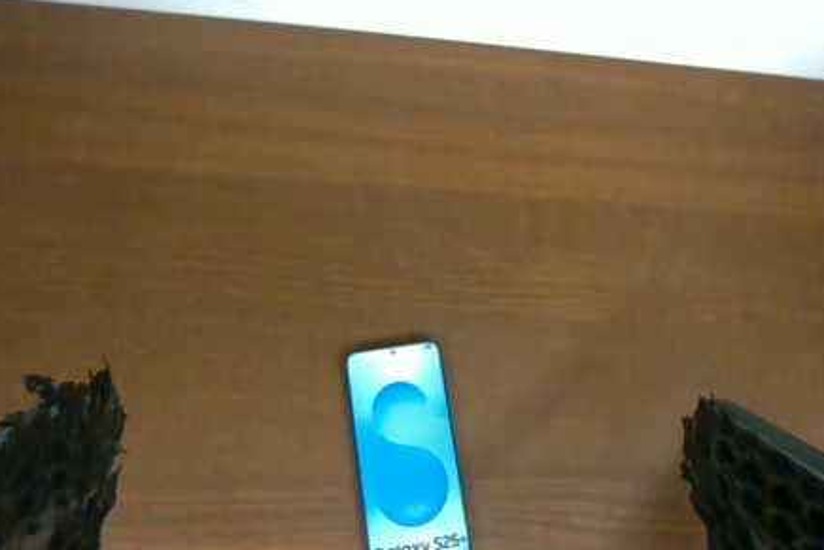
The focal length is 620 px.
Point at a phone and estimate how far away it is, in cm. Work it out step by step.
Position in the image: (411, 492)
Endpoints: (357, 456), (454, 443)
Span in pixels = √((454 − 357)² + (456 − 443)²) = 98 px
Physical span ≈ 7.4 cm
Distance = focal length × physical span / span in pixels = 620 × 7.4 / 98 = 46.8 cm
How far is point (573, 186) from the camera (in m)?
0.548
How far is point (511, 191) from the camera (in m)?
0.538
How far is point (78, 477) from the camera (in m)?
0.087
